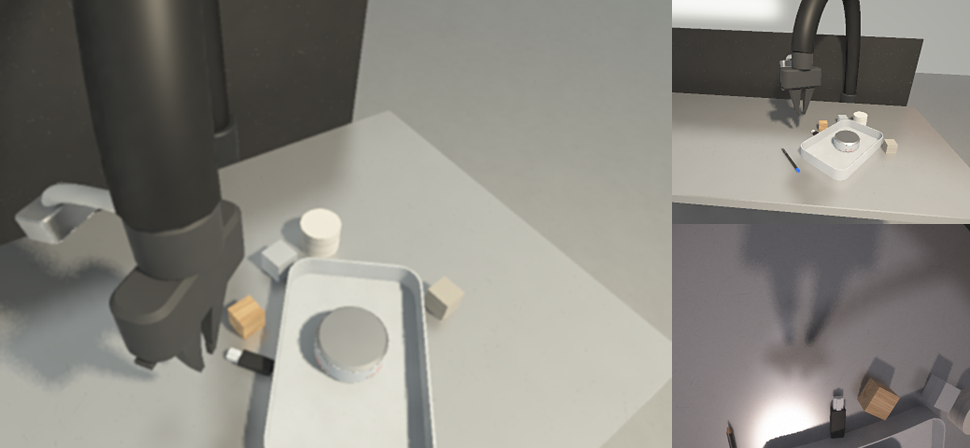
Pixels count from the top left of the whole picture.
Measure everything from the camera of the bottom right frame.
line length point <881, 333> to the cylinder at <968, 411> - 0.17 m
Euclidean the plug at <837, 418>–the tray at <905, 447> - 0.13 m
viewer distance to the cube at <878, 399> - 0.21 m
